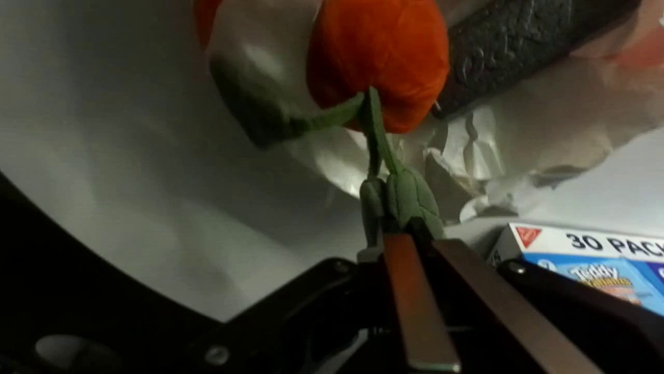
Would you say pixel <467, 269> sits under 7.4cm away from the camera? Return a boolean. False
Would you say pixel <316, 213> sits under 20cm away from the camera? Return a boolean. False
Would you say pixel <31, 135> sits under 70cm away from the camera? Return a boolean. True
